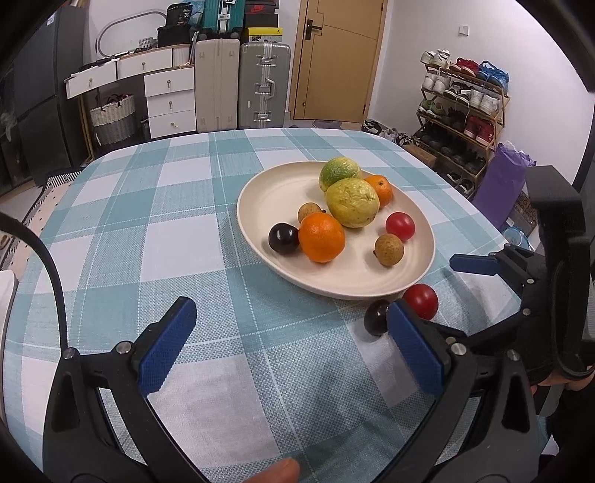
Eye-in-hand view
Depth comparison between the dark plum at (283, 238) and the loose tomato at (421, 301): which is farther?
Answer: the dark plum
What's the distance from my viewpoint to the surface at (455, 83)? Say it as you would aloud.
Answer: one hundred five centimetres
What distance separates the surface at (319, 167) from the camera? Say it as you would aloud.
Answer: twenty-nine centimetres
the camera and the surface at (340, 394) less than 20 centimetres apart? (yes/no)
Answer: yes
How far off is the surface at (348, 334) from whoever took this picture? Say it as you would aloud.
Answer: fifteen centimetres
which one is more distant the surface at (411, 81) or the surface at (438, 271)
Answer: the surface at (411, 81)
